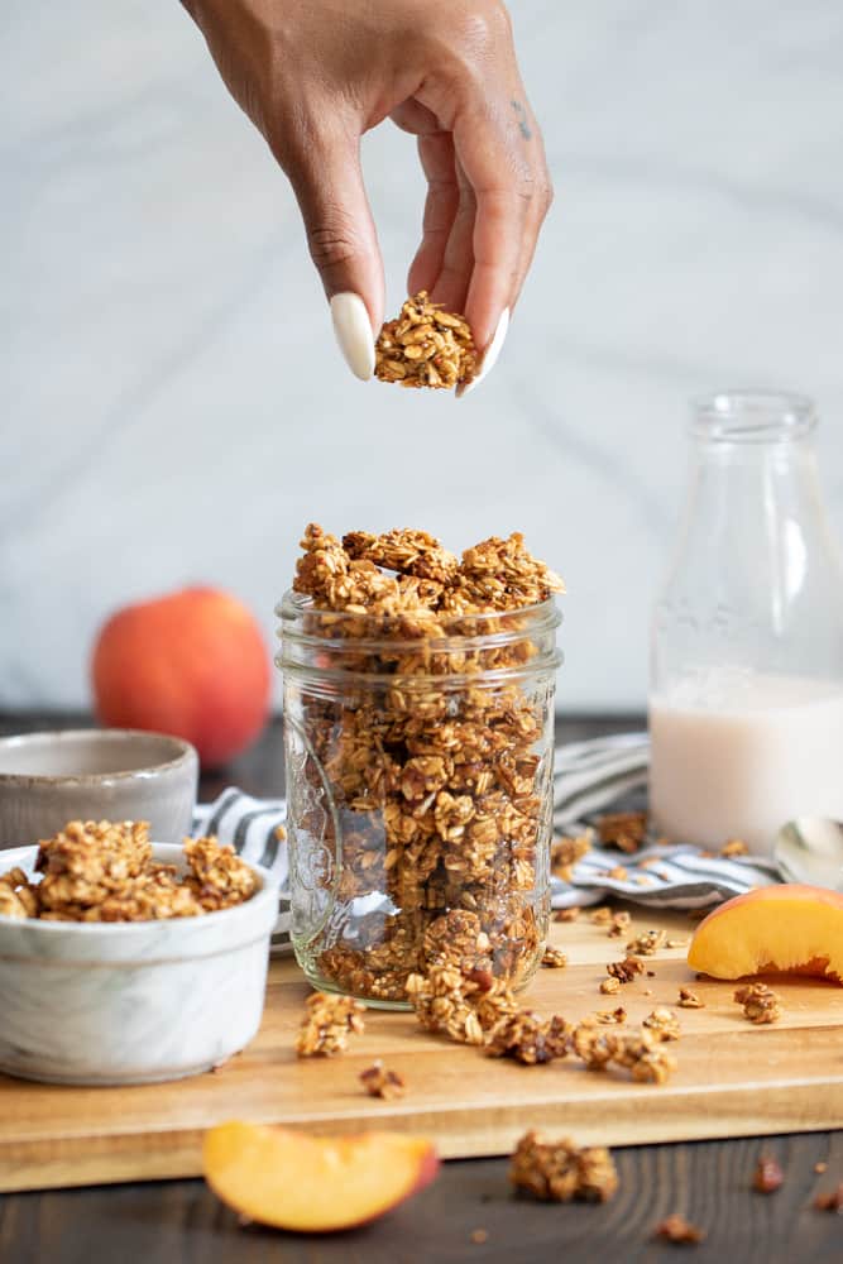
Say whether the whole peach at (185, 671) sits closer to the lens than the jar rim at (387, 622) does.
no

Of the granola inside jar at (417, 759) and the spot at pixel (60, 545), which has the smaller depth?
the granola inside jar at (417, 759)

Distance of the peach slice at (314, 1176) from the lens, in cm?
approx. 64.4 cm

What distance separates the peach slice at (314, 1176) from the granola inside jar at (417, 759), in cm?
approx. 14.1 cm

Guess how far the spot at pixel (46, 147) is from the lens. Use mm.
approx. 1171 mm

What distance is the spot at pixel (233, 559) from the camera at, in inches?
approx. 48.6 in

